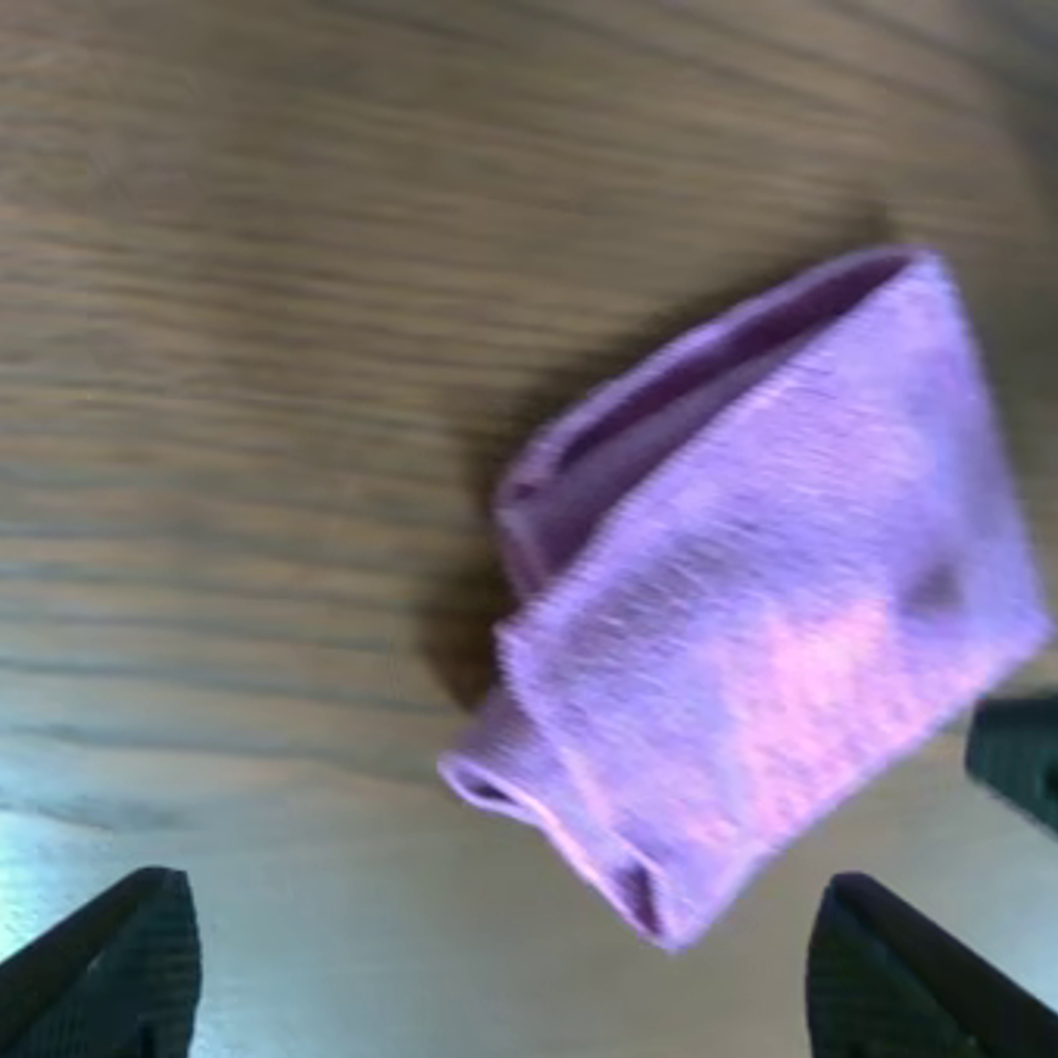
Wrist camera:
In this image, is the mauve cloth narrower than 100 millimetres? Answer: no
What's the distance from my viewpoint to the mauve cloth? In millimetres, please. Number only. Answer: 242
